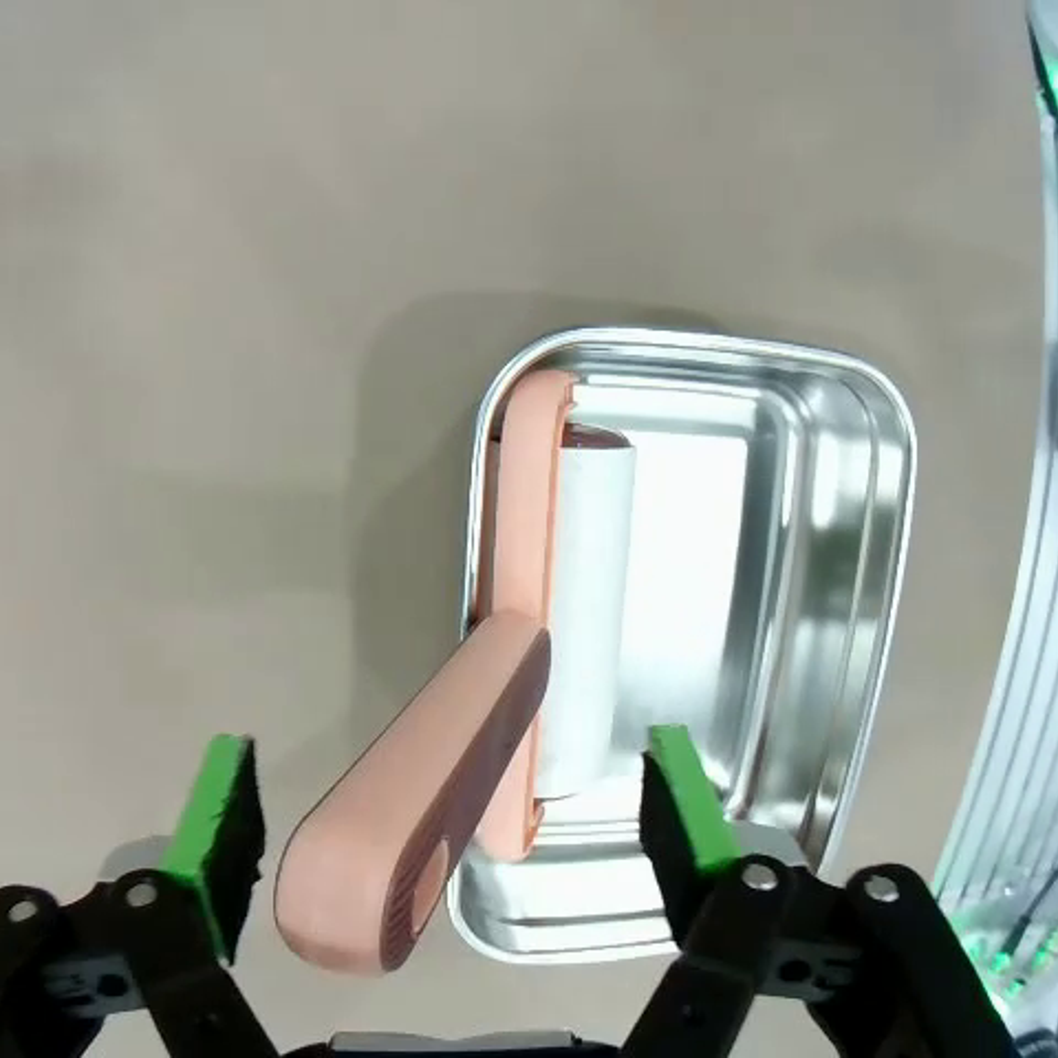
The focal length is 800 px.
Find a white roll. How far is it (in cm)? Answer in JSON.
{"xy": [596, 461], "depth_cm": 19.5}
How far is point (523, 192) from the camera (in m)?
0.224
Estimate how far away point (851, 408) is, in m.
0.207
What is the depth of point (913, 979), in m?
0.074
